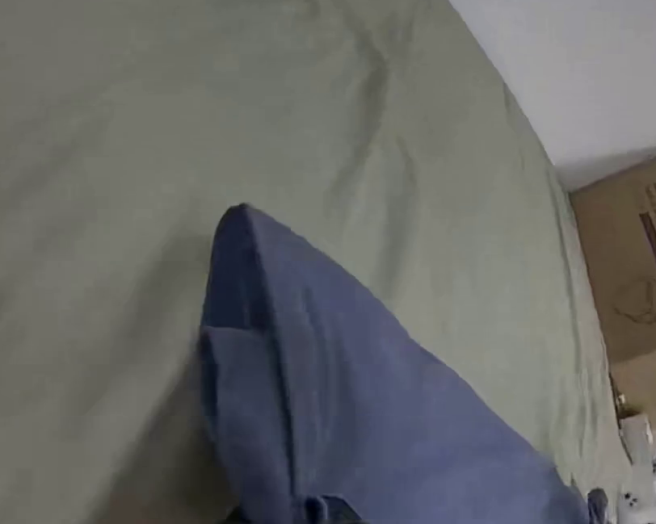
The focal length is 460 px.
(1) Which of the surface at 540,427 or the surface at 239,162 is the shorter distance from the camera? Use a full sentence.
Solution: Of the two, the surface at 540,427 and the surface at 239,162, the one nearest the camera is the surface at 239,162.
(2) ok so the surface at 606,444 and the surface at 77,303, which one is further away from the camera in this shot
Use a full sentence.
Solution: In terms of distance to the camera, between the surface at 606,444 and the surface at 77,303 the larger belongs to the surface at 606,444.
(3) Out of the surface at 132,442 and the surface at 365,110, which is closer in? Use a full sentence.
Solution: Checking the surface at 132,442 against the surface at 365,110, the one with less depth is the surface at 132,442.
(4) depth from camera for the surface at 60,451
I need it in centimeters. Use a full sentence.
Solution: Along the camera's viewing axis, the surface at 60,451 is 9.5 cm out.
(5) Say how far the surface at 77,303 is from the surface at 540,427. I need it in centimeters. Use a full sentence.
Solution: The surface at 77,303 and the surface at 540,427 are 39.8 cm apart.
